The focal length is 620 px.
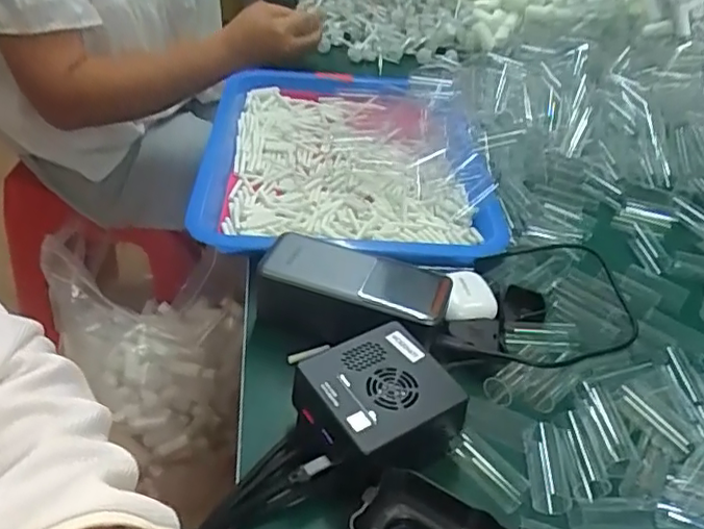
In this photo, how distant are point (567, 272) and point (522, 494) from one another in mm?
219

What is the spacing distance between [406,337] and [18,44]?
0.595 metres

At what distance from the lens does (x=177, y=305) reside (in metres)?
0.987

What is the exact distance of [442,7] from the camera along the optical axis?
0.846 meters

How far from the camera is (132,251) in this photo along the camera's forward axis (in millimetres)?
1386

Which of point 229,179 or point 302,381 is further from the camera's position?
point 229,179

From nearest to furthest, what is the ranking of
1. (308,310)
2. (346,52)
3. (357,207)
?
(308,310) → (357,207) → (346,52)

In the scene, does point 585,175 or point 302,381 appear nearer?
point 302,381

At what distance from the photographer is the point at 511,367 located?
0.415 m

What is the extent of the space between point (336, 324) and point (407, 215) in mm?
141

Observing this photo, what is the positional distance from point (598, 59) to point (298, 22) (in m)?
0.384

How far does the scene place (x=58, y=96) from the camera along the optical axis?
2.369 feet

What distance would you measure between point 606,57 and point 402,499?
2.176 feet

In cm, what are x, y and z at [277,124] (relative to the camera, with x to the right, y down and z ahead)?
(-7.9, -14.9, 66.0)

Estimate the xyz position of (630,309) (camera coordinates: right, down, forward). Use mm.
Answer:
(213, 35, 476)

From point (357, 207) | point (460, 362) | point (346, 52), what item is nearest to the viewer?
point (460, 362)

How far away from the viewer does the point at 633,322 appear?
1.506 feet

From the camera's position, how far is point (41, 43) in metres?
0.705

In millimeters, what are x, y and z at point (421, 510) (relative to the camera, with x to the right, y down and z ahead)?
(38, 134, 338)

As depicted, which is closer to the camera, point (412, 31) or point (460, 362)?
point (460, 362)

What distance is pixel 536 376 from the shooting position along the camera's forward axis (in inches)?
16.32

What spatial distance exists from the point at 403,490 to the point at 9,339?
216 mm

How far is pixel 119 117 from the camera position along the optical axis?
75.1 cm
